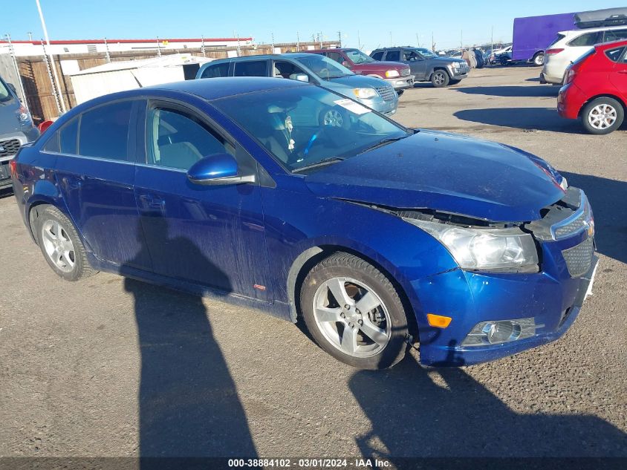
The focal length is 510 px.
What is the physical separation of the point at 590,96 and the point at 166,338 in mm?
8768

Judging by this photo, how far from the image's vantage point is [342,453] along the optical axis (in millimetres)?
2506

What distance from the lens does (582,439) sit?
95.8 inches

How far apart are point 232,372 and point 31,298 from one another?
242 cm

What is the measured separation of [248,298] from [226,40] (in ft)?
160

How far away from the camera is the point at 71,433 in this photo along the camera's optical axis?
9.19 feet

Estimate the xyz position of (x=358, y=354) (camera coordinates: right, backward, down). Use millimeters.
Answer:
(270, -3080, 719)

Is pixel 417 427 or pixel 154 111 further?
pixel 154 111

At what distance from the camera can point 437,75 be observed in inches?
868

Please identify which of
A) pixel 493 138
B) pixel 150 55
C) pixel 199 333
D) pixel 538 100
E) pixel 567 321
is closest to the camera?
pixel 567 321

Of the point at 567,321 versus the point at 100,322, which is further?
the point at 100,322

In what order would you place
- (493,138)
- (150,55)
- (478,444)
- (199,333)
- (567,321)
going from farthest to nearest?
(150,55) → (493,138) → (199,333) → (567,321) → (478,444)

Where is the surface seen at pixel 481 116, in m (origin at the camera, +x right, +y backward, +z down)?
(4.09, -12.50, -2.88)

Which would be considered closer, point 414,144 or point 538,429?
point 538,429

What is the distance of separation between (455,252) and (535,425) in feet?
3.09

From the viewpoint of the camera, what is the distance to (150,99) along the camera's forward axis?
3814 millimetres

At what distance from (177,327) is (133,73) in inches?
660

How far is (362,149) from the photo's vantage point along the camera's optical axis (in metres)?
3.68

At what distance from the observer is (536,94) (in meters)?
16.3

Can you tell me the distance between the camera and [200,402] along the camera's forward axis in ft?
9.74

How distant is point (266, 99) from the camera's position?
151 inches

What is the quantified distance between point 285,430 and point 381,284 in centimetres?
93

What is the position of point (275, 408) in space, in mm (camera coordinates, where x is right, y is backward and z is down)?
(-214, -2865, 972)
